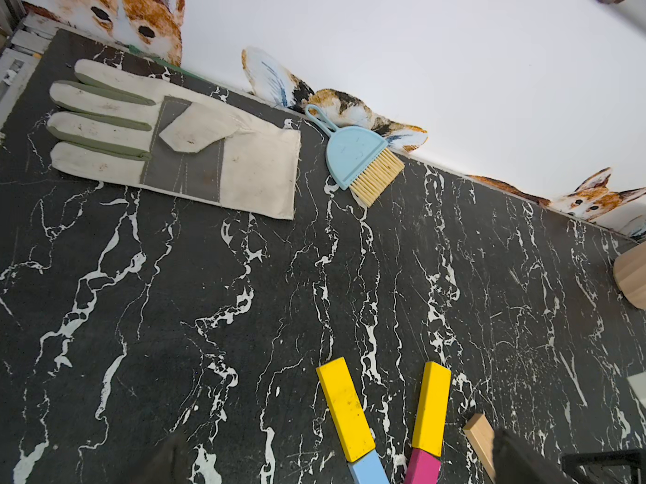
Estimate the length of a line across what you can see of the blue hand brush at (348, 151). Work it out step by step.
True span ≈ 14.5 cm
Edges: (307, 117), (388, 185)
Span in pixels = √((388 − 307)² + (185 − 117)²) = 106 px
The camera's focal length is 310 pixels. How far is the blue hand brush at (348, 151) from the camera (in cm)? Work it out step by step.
Depth = focal length × true span ÷ span in pixels = 310 × 14.5 ÷ 106 = 42.4 cm
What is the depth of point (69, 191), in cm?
29.7
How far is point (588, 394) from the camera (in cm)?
47.1
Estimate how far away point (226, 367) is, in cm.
29.8
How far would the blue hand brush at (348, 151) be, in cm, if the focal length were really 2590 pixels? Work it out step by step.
Depth = focal length × true span ÷ span in pixels = 2590 × 14.5 ÷ 106 = 354.3 cm
